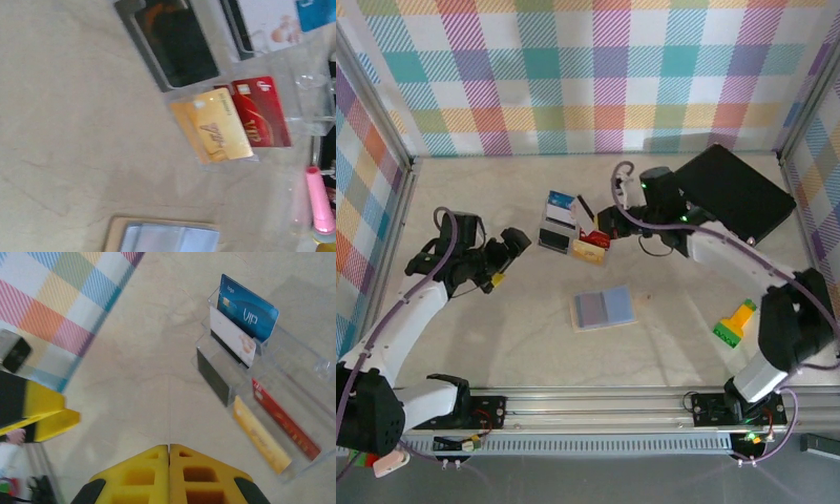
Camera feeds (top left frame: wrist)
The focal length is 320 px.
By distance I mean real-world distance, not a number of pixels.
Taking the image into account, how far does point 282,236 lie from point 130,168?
1.180 ft

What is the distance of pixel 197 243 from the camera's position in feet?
1.11

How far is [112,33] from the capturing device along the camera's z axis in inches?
9.52

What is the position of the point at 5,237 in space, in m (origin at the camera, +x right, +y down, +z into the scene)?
(-0.111, 0.077, 0.204)

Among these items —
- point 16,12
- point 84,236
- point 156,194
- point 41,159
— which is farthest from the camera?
point 156,194

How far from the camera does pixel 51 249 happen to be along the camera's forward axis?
229 millimetres

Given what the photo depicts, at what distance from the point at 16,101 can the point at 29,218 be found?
3.29 inches

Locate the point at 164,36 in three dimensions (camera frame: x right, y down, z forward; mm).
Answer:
(-3, -68, 243)

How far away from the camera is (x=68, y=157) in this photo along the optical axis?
22.9cm

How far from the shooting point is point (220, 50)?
253mm

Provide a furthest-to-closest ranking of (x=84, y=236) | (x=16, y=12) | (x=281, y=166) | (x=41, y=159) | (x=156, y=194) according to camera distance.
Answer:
(x=281, y=166) > (x=156, y=194) > (x=84, y=236) > (x=41, y=159) > (x=16, y=12)

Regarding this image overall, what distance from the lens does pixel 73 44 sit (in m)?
0.22

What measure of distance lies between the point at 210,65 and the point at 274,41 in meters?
0.05

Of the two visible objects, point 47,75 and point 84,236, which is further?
point 84,236

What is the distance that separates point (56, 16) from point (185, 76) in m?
0.11

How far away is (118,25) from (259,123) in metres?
0.16

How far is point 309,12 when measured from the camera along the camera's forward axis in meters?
0.25

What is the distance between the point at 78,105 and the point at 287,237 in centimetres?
45.1

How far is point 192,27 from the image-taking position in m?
0.23

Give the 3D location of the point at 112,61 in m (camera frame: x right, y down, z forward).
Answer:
(-0.043, -0.050, 0.245)

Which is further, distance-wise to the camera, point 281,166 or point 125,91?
point 281,166

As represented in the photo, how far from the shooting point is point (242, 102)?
0.29m

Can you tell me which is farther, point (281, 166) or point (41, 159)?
point (281, 166)
